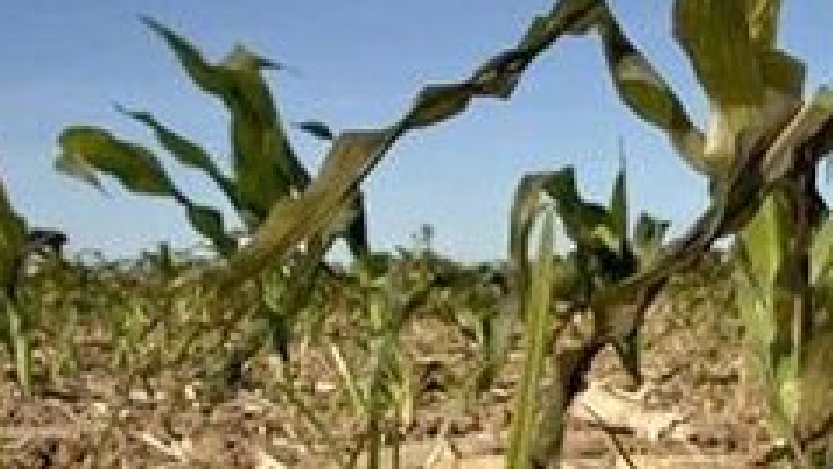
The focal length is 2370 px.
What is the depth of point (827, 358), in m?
0.794
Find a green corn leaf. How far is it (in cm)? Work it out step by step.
Position in the image: (456, 103)
Edge pixels: (229, 267), (638, 50)
Size in pixels = √((638 − 229)² + (267 − 50)²) = 463 px
Physical size ≈ 15.1 cm
Distance from the camera = focal length × physical size / size in pixels = 2370 × 15.1 / 463 = 77.3 cm
